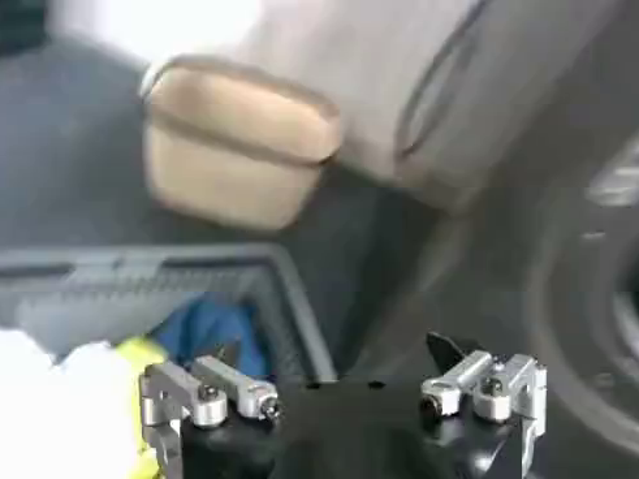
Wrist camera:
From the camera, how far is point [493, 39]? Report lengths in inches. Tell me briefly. 36.8in or so.
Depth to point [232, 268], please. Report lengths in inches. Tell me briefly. 22.4in from the camera.
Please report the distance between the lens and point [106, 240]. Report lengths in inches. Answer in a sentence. That's 31.5in.
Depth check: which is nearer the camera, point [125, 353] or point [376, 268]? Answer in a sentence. Point [125, 353] is the nearer one.
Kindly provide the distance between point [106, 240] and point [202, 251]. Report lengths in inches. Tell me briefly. Estimated: 14.1in.
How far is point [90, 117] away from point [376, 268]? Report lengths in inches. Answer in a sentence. That's roughly 30.9in.
